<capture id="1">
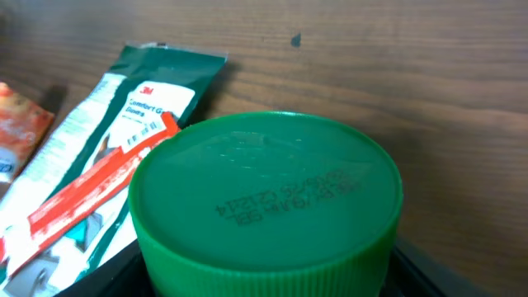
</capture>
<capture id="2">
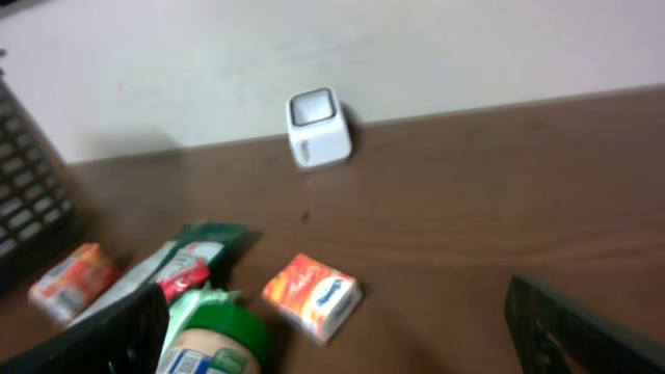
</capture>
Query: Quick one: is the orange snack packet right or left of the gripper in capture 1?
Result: left
